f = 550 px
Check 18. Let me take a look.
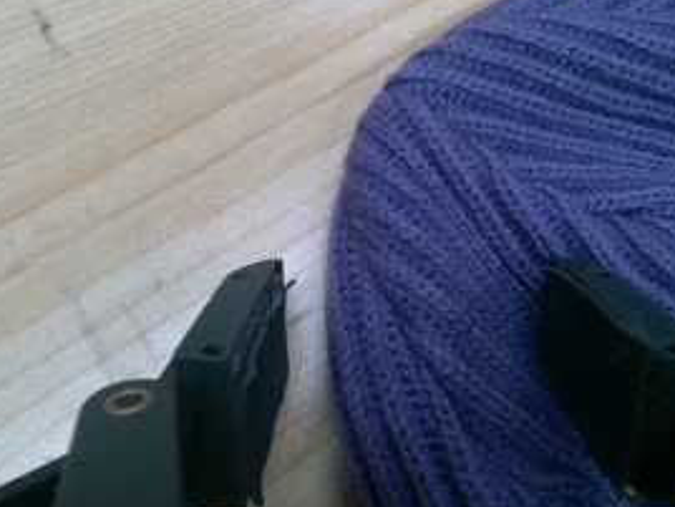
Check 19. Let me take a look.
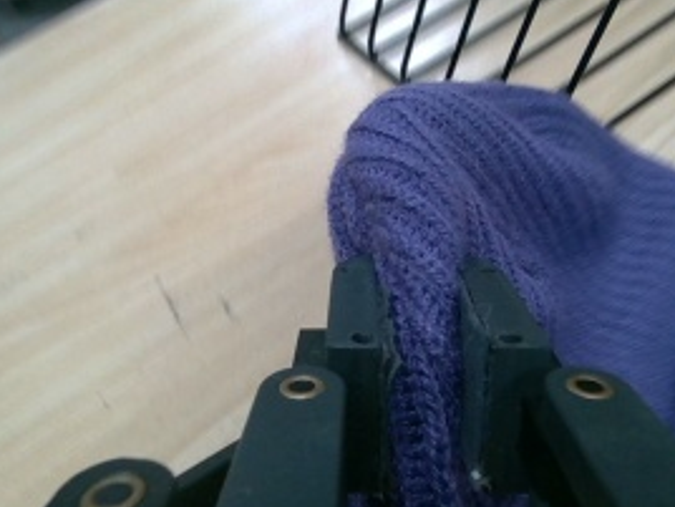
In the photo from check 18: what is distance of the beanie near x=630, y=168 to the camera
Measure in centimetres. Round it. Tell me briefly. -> The camera is 11cm from the beanie near x=630, y=168.
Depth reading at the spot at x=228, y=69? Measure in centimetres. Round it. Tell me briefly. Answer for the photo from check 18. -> Maybe 13cm.
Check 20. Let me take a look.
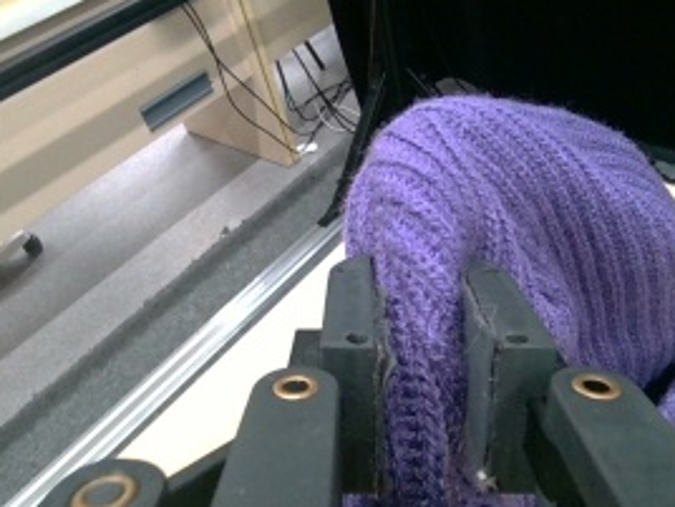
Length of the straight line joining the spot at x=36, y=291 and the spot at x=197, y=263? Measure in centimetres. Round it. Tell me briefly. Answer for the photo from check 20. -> That's roughly 48cm.
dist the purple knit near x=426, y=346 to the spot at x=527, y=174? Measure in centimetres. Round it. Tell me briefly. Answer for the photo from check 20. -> Approximately 6cm.
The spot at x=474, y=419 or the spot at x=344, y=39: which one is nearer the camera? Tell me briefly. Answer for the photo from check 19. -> Going with the spot at x=474, y=419.
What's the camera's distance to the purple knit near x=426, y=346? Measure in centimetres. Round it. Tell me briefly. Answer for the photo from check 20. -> The camera is 9cm from the purple knit near x=426, y=346.
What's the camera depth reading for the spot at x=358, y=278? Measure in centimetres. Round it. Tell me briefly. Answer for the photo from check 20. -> Close to 9cm.
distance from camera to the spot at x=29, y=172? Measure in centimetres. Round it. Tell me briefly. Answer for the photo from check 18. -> It's roughly 12cm from the lens.
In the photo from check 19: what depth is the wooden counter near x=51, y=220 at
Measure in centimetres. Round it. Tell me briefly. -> Depth: 30cm.
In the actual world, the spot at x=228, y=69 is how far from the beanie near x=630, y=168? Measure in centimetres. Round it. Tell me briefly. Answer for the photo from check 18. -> Best guess: 9cm.
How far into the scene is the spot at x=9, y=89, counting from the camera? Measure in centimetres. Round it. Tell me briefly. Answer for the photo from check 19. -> 38cm.
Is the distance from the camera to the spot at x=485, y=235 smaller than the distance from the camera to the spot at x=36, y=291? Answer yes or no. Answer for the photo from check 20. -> yes
